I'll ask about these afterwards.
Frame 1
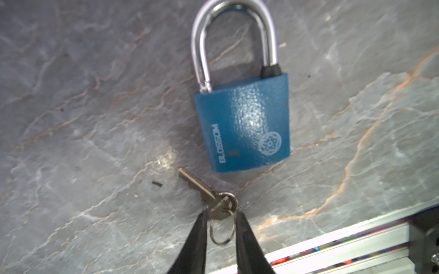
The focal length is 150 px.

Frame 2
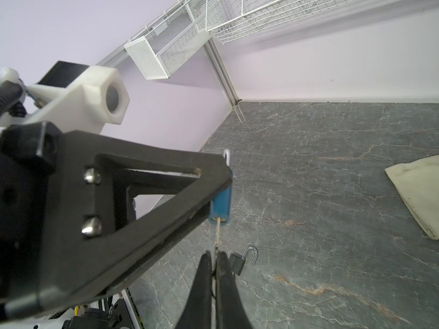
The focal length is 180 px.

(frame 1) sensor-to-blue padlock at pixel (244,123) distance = 6.1 cm
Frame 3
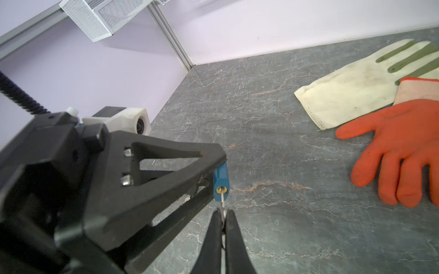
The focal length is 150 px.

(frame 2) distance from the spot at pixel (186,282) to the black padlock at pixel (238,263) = 12.9 cm
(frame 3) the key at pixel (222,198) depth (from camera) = 11.2 cm
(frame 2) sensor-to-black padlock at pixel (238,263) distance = 38.7 cm
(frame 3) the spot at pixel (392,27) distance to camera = 38.0 cm
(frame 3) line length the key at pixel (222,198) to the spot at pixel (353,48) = 50.8 cm
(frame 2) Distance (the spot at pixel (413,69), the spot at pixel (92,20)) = 77.9 cm
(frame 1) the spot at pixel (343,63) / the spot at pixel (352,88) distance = 1.2 cm
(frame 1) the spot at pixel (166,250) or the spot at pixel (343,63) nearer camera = the spot at pixel (343,63)
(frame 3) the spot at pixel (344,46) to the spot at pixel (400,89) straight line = 20.4 cm
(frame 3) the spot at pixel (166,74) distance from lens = 73.3 cm
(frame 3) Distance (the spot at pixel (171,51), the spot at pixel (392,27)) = 76.7 cm
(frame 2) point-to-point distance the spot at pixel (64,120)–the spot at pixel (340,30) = 57.9 cm
